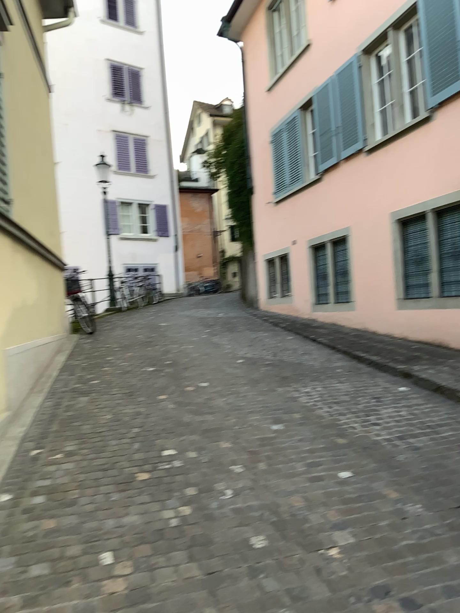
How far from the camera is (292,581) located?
2215 mm

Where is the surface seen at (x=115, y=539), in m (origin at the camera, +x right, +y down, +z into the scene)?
(-0.58, 1.16, 2.55)

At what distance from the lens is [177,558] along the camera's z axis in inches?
94.1

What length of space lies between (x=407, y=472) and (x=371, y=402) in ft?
4.72

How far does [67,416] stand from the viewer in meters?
4.33

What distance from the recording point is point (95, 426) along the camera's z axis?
4.13 meters

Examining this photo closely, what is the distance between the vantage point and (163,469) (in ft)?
11.0

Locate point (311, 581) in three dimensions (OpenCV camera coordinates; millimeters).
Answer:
(348, 1197, 2215)

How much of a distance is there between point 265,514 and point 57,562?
1064 mm

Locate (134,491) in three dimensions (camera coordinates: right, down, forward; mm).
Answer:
(-574, 1105, 3043)

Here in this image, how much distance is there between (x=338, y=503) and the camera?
2.87m

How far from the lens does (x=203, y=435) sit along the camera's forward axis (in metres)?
3.91

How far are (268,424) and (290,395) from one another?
2.80ft

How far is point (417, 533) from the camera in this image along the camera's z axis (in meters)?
2.57

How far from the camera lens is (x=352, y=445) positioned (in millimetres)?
3670
